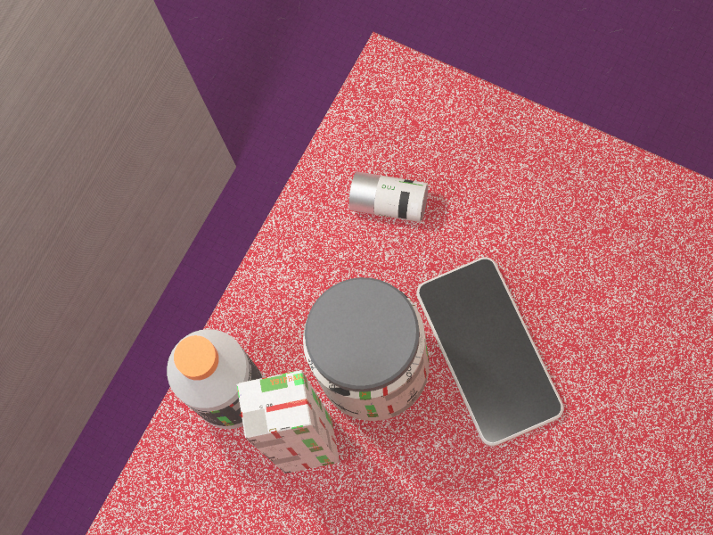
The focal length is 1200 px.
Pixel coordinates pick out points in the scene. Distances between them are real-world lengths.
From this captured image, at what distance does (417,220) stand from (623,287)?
0.176 m

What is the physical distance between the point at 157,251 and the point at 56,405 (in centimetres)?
24.4

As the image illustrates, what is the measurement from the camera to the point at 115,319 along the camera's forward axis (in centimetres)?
160.1

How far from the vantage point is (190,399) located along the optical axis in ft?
2.891

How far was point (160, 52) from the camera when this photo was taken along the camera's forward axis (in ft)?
4.511

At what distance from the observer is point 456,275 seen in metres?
0.985

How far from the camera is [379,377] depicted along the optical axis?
0.853 metres

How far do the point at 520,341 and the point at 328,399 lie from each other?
0.530 feet

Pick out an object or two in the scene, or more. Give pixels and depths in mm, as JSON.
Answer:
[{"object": "phone", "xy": [489, 351], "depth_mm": 964}, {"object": "battery", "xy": [388, 196], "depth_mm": 985}, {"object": "box", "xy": [288, 422], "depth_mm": 788}, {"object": "bottle", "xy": [211, 375], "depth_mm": 866}]

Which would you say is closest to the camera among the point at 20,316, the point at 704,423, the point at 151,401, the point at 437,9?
the point at 704,423

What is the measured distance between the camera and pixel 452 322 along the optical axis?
3.196ft

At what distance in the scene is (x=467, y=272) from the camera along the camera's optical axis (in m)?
0.985

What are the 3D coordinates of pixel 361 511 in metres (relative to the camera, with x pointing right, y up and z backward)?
(0.004, -0.191, -0.945)

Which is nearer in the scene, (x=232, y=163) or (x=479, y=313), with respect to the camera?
(x=479, y=313)

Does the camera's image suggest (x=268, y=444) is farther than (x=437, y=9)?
No

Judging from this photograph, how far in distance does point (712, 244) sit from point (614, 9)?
2.904ft

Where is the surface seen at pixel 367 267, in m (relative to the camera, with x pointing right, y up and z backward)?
(0.009, 0.000, -1.003)

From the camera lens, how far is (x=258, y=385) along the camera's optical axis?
2.616 ft
